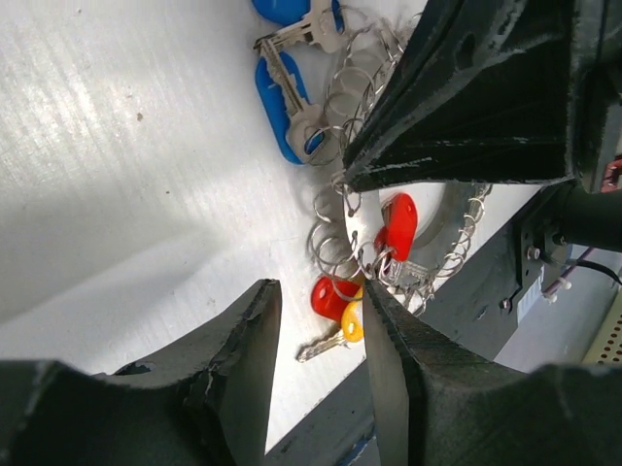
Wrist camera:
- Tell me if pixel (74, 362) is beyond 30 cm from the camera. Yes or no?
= no
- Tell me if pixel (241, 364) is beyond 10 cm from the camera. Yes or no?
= no
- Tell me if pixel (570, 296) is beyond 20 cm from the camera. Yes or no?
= yes
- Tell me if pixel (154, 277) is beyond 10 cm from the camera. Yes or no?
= yes
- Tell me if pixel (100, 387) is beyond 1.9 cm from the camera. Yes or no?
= yes
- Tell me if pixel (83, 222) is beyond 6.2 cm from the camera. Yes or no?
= yes
